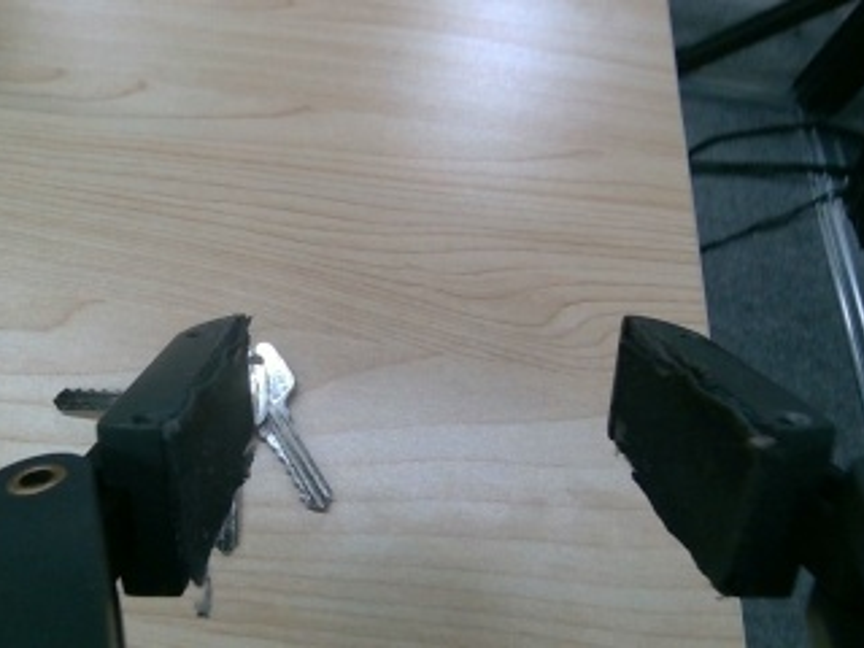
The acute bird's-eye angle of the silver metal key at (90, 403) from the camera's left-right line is 5°.
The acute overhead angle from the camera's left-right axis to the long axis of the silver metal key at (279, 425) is 67°.
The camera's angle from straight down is 28°.
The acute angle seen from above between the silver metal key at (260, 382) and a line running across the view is 64°.
